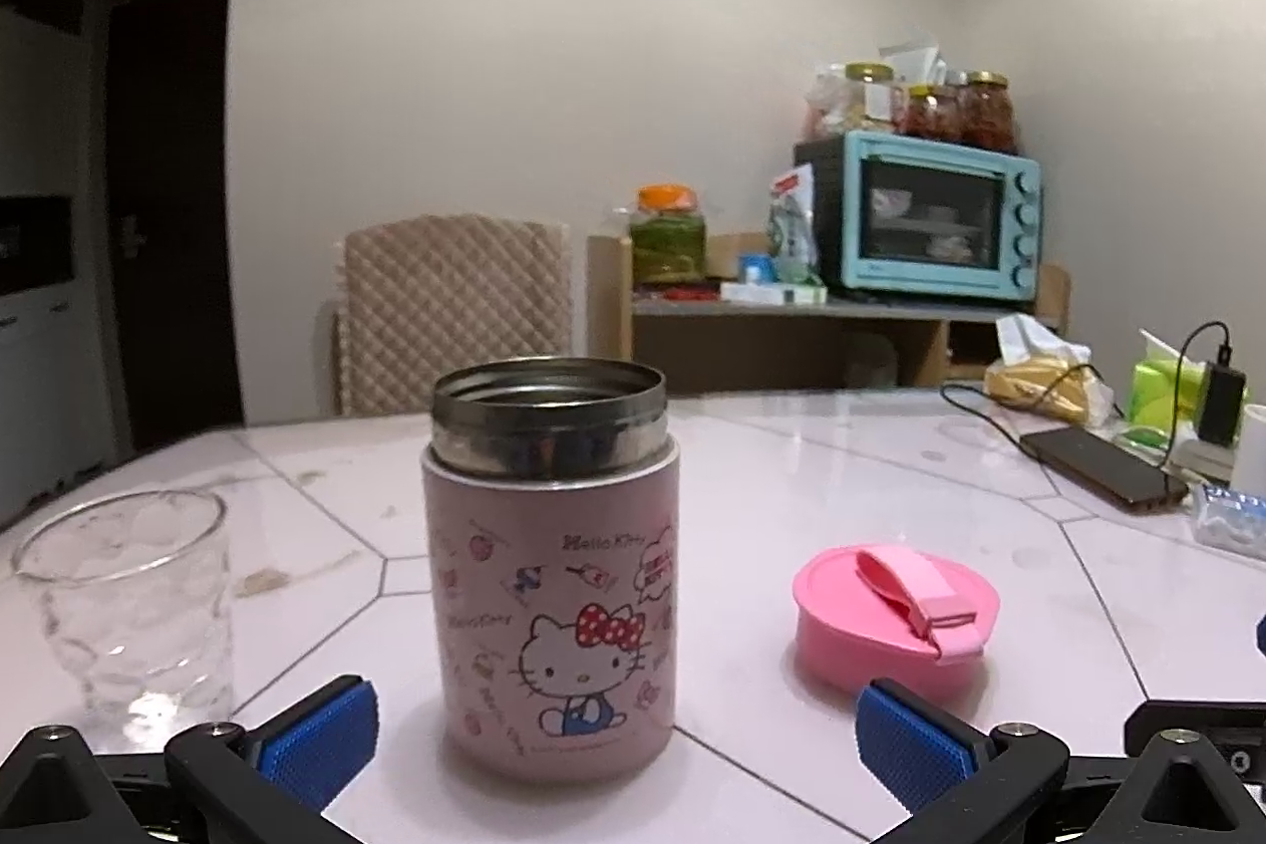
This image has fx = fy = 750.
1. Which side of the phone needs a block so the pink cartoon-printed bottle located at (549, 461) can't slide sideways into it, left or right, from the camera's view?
Left
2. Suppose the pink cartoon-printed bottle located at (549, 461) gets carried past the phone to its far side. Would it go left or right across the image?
Right
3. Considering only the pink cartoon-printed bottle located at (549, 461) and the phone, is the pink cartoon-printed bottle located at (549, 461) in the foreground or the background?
The foreground
